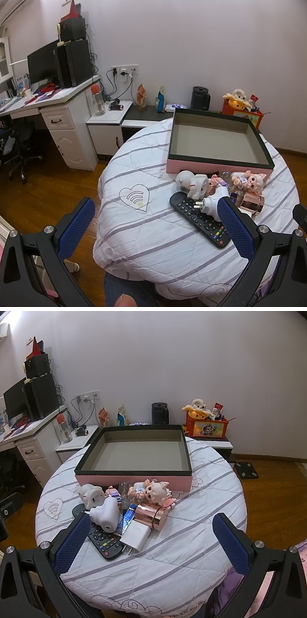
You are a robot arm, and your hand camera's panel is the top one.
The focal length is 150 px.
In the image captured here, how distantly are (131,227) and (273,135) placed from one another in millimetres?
1778

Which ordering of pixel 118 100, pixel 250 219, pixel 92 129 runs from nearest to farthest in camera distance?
pixel 250 219
pixel 92 129
pixel 118 100

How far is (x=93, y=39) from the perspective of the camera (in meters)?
0.916

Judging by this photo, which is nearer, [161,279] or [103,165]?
[161,279]

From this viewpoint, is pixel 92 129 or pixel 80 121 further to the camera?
pixel 92 129

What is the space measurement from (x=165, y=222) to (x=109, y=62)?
51.06 inches

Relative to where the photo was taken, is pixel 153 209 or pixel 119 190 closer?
pixel 153 209

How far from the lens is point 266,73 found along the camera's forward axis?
87.3cm

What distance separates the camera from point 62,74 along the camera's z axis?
0.833m

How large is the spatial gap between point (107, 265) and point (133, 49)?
1.326 metres

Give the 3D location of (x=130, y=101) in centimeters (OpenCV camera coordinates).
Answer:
(-21.3, -47.2, 128.2)

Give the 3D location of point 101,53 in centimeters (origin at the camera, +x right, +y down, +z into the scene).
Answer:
(-45.1, -86.9, 101.3)

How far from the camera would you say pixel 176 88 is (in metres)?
1.169

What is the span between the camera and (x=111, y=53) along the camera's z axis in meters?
1.009

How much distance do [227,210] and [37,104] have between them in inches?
48.05

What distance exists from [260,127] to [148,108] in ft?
3.872

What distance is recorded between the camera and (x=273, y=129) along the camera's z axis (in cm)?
121.0

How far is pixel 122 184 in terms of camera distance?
1.052 feet

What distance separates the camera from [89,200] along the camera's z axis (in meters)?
0.100

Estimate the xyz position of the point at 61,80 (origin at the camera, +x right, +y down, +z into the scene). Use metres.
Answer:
(-0.700, -0.558, 0.865)

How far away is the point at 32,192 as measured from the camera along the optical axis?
3.465ft

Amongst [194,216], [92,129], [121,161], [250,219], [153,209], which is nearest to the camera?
[250,219]

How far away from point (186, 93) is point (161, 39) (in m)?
0.519
